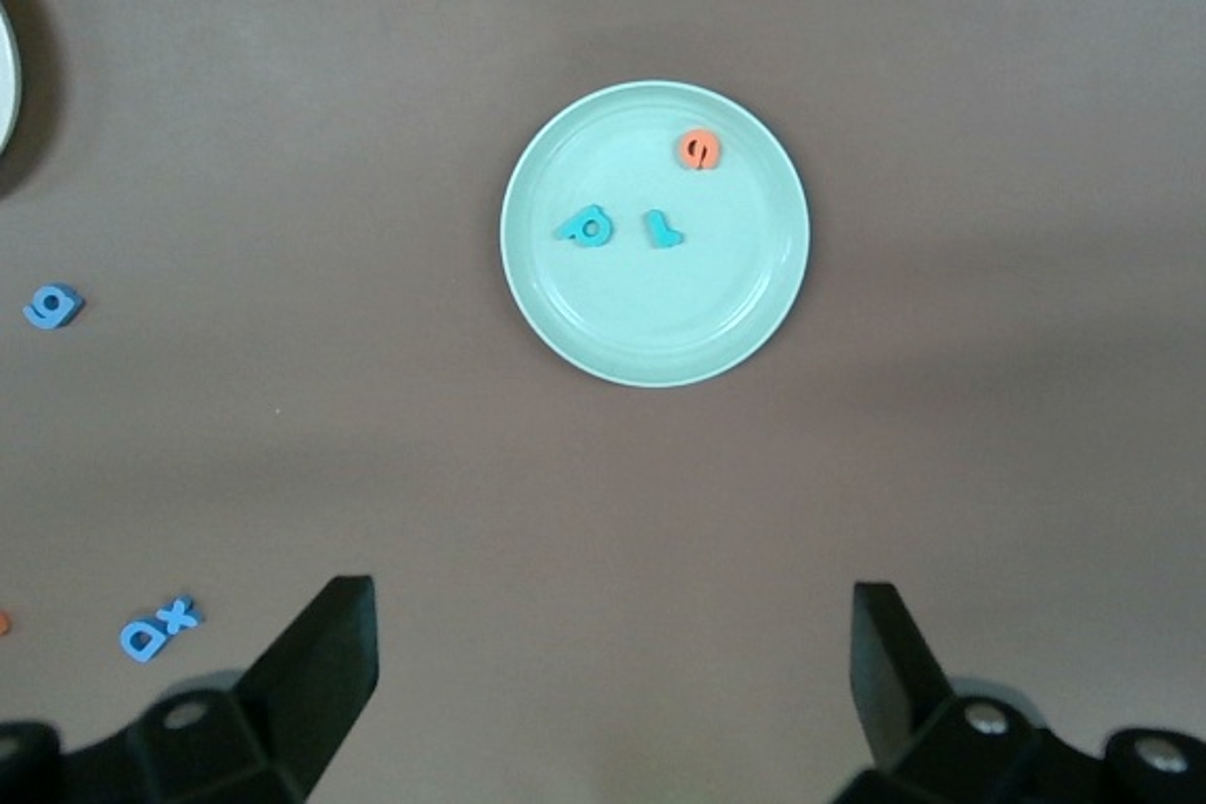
true width of the blue plate at (x=662, y=285): 19.8cm
